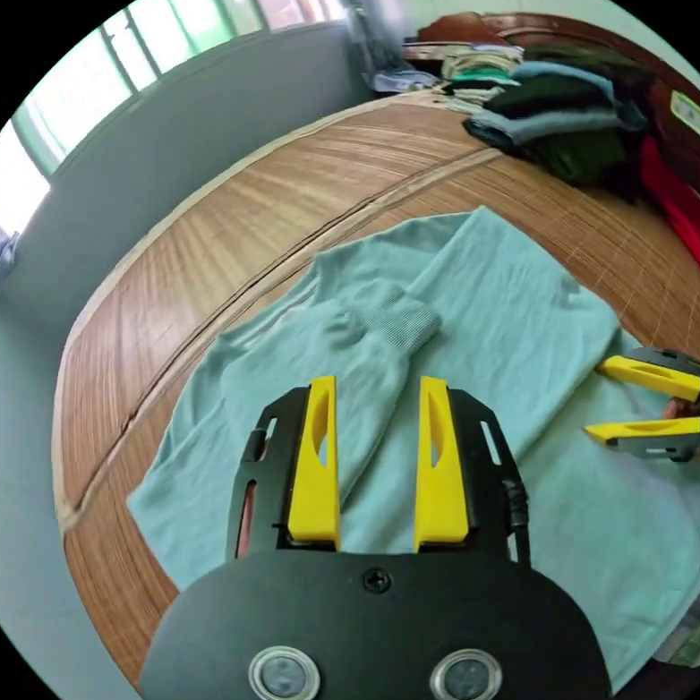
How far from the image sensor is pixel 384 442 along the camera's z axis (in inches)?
7.93

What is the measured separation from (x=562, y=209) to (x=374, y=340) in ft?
1.355

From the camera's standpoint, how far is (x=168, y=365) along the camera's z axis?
13.59 inches

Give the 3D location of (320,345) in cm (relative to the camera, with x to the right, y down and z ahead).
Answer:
(-3.2, -0.5, 26.5)

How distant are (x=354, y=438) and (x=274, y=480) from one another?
0.467 ft

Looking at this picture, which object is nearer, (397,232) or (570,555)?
(570,555)

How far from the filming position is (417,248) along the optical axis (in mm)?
301

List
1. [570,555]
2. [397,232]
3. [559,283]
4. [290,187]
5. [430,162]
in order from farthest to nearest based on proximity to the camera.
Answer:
1. [290,187]
2. [430,162]
3. [397,232]
4. [559,283]
5. [570,555]

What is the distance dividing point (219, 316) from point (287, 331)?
5.62 inches

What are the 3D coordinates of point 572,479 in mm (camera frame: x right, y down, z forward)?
(194, 108, 145)

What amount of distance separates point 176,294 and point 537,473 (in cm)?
61.1

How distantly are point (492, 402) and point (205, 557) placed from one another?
0.348m

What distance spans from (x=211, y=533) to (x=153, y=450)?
16.0 centimetres

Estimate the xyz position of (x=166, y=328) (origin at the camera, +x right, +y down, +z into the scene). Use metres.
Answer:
(-0.329, -0.047, 0.392)

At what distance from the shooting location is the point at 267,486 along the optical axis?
69 mm

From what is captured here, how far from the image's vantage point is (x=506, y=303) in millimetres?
235

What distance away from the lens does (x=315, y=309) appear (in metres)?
0.294

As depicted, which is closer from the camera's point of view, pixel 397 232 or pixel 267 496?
pixel 267 496

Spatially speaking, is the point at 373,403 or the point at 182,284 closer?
the point at 373,403

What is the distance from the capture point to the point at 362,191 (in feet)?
1.351

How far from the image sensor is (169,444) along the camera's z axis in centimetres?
27.0

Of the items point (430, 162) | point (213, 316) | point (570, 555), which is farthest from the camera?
point (430, 162)

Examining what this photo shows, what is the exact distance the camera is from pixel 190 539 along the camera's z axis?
20.9cm
